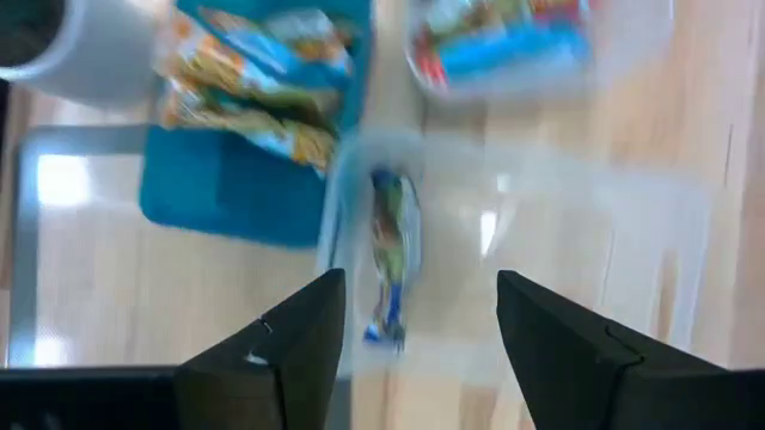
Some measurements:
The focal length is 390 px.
> how far is the bar @ (389, 251) in front of gripper along the direction its pointing
145 mm
> What's the lateral misalignment of the bar @ (389, 251) relative to the jaws?
left 8 mm
